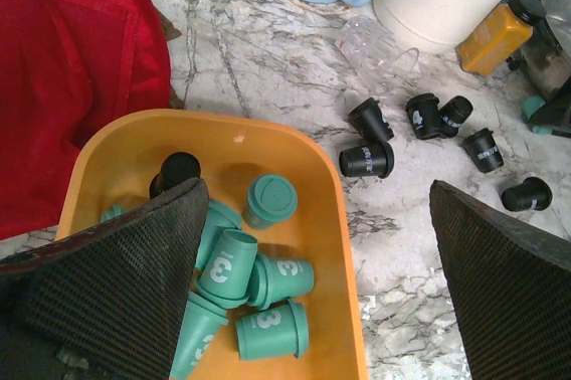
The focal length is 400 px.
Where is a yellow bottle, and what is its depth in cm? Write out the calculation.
Location: (506, 28)
Opposite edges: (485, 19), (516, 49)
Size in pixels = √((516 − 485)² + (49 − 19)²) = 43 px
True size ≈ 5.2 cm
Depth = focal length × true size ÷ size in pixels = 400 × 5.2 ÷ 43 = 48.4 cm
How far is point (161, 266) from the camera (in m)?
0.11
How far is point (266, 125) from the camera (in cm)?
27.6
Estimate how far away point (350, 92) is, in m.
0.42
